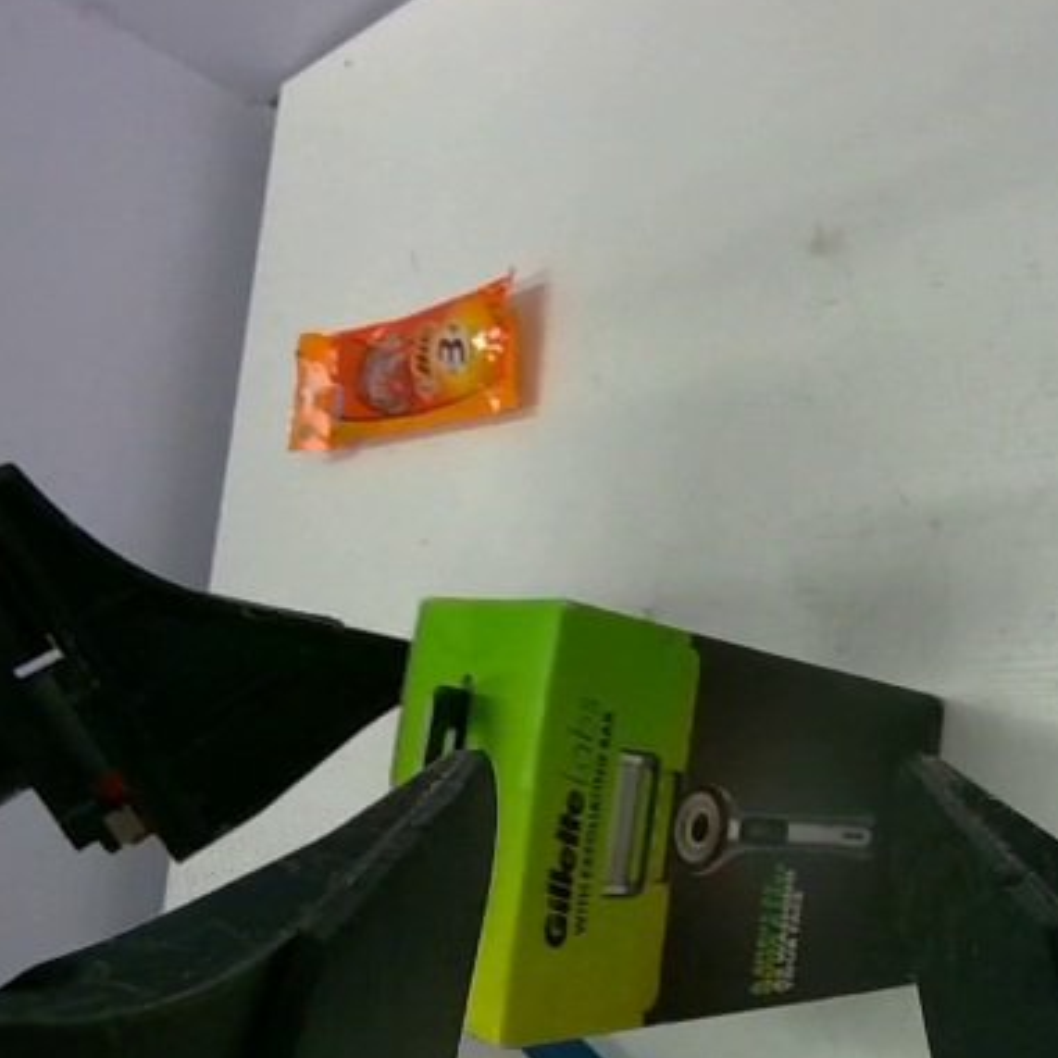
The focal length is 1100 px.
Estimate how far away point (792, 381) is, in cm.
44.1
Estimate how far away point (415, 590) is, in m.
0.580
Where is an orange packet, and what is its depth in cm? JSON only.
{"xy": [437, 365], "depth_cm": 56.4}
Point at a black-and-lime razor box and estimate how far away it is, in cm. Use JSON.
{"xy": [690, 781], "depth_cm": 27.1}
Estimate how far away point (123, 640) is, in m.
0.263
